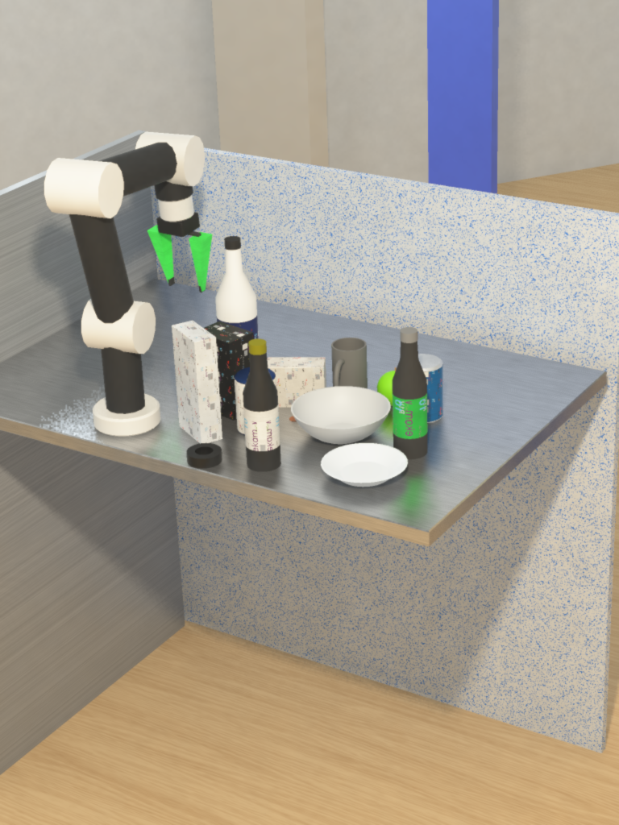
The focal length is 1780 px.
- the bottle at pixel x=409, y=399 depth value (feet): 10.0
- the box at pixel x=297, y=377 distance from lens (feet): 10.7
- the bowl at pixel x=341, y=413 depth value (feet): 10.6
